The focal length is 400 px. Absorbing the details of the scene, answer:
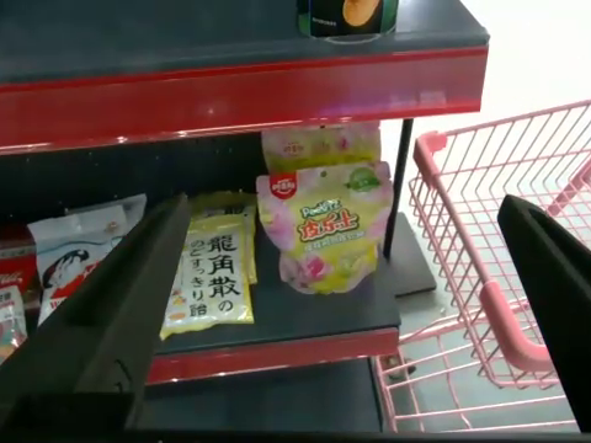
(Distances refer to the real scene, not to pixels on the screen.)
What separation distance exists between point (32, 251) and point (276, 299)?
0.39 m

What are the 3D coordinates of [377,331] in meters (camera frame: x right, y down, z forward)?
(0.120, 0.162, 0.588)

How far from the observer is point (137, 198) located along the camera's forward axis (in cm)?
71.7

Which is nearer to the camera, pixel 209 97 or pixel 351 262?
pixel 209 97

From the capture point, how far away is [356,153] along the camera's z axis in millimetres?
608

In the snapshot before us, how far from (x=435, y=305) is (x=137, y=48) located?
105.0 cm

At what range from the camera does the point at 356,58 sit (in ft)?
0.92

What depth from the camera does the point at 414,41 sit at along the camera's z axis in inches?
10.95

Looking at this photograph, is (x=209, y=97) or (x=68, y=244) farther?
(x=68, y=244)

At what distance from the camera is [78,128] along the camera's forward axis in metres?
0.29

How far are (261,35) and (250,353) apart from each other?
43.3 centimetres

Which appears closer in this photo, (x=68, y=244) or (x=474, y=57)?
(x=474, y=57)

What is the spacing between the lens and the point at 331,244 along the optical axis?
56.4 centimetres

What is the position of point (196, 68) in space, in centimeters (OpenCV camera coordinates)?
(-6.8, -10.5, 27.9)

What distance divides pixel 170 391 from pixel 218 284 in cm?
46.4

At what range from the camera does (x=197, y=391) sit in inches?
36.51

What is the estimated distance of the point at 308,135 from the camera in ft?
1.92
